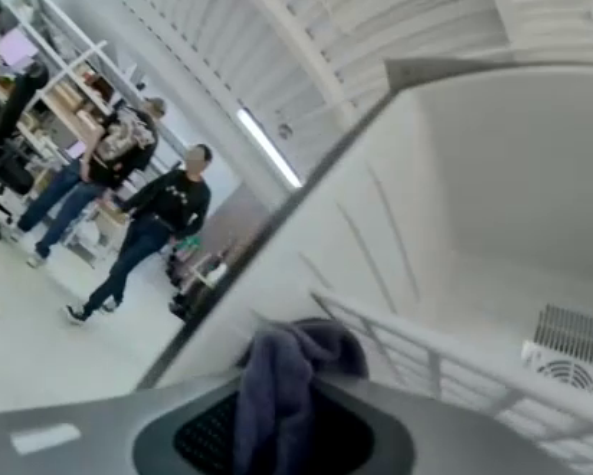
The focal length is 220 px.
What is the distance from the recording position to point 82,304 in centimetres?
128.4

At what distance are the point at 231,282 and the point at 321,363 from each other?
0.195 ft

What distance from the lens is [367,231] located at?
14.0cm

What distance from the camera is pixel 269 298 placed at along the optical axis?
0.335 ft

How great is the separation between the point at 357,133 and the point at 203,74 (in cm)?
354.4

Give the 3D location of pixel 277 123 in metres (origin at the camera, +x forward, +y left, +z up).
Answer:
(2.828, 0.244, 1.567)

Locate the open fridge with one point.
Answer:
(492, 193)

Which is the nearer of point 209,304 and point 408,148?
point 209,304

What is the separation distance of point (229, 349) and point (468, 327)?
239 mm

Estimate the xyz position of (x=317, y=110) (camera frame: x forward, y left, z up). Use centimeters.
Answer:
(229.4, -24.6, 142.3)

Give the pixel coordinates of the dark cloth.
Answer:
[298,357]

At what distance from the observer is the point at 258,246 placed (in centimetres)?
10.9

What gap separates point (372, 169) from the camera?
13.7cm

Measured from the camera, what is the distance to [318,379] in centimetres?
8.4

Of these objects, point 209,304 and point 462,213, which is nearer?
point 209,304

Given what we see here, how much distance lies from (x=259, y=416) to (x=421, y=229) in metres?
0.192

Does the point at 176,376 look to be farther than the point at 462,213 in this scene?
No

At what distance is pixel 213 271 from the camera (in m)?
3.196

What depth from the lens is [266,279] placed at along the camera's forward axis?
0.332 ft
